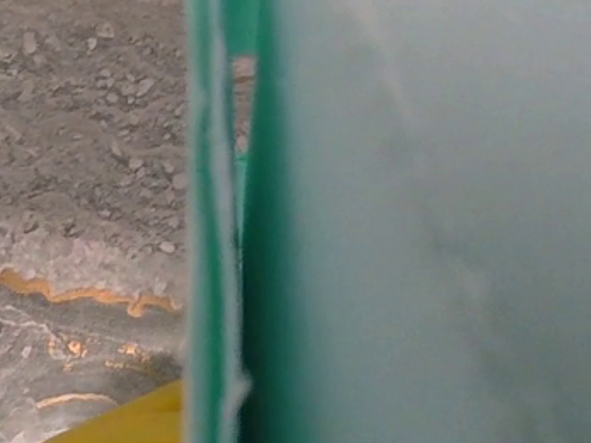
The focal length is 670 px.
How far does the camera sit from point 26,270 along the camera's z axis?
0.408ft

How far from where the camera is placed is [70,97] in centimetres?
12.0

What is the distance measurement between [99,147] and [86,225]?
0.050 feet

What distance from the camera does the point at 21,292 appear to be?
12.5 centimetres

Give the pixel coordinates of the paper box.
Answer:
(510,196)

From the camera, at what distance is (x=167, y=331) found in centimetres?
13.7

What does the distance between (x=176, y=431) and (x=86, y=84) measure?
0.072 metres

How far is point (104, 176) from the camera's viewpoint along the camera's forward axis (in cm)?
12.6

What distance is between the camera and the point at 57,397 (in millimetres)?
132

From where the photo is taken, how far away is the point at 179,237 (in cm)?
13.4

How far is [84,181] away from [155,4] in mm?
36

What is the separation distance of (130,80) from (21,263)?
0.040 meters

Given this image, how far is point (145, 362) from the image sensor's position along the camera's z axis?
137 mm

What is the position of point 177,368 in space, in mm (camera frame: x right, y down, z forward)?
(-25, 30, 140)

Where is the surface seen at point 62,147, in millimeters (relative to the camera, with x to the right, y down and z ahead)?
(-44, -14, 122)
